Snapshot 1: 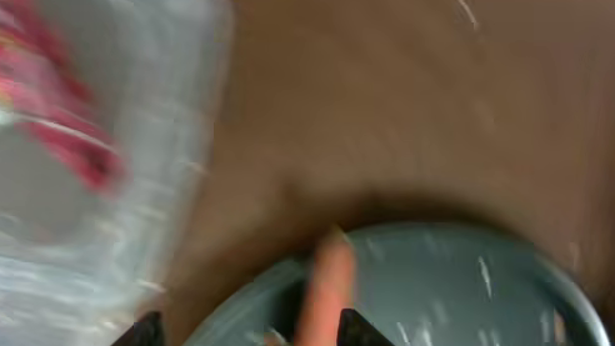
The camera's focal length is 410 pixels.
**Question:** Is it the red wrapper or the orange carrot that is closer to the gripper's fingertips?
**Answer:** orange carrot

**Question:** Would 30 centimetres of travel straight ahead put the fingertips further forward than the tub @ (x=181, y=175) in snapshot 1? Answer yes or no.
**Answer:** Yes.

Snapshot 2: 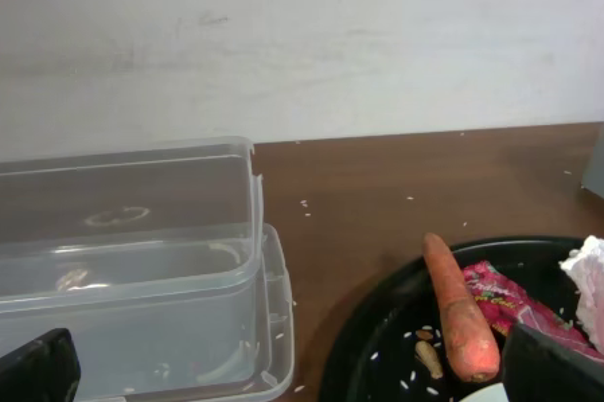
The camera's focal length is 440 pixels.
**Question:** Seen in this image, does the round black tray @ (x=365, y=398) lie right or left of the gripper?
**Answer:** right

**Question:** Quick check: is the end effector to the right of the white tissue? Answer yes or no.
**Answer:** No.

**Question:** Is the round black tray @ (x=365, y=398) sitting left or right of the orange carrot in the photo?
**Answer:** left

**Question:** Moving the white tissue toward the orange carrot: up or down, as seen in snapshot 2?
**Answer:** down

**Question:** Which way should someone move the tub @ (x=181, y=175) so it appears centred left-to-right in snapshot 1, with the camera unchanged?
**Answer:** right

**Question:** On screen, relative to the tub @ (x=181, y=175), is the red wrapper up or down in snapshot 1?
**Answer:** up

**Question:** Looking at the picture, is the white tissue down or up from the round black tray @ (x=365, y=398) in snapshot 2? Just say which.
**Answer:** up

